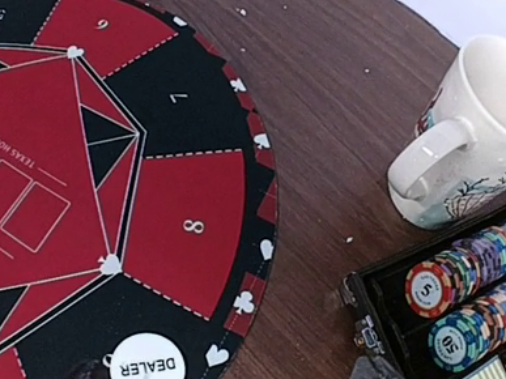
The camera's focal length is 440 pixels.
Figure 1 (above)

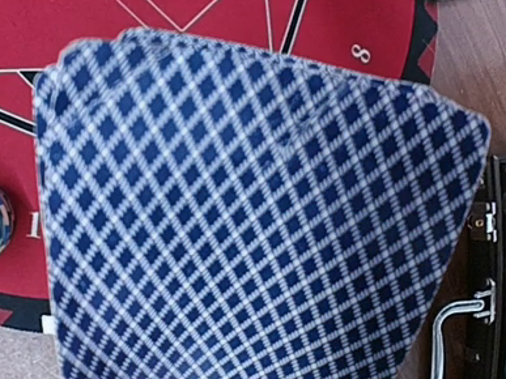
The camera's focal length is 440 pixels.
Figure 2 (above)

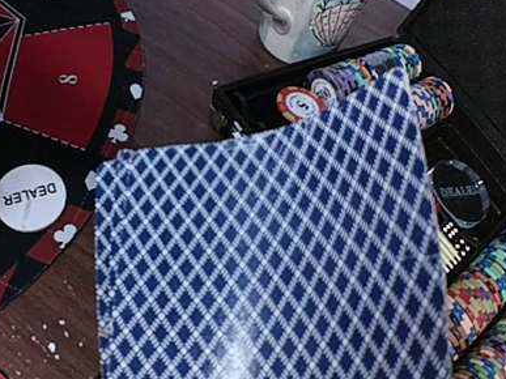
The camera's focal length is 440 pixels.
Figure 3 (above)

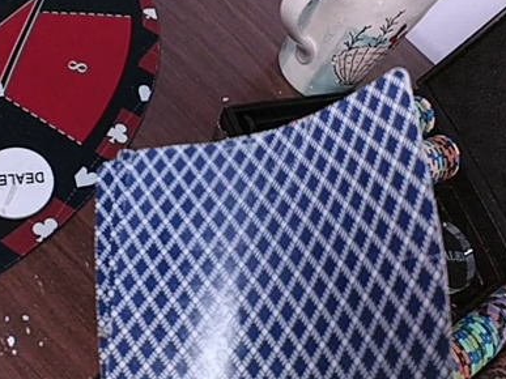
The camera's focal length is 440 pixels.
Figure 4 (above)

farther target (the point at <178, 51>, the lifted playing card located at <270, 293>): point at <178, 51>
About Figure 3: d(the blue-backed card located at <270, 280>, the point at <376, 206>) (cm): 2.2
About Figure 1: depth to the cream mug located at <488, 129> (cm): 22.6
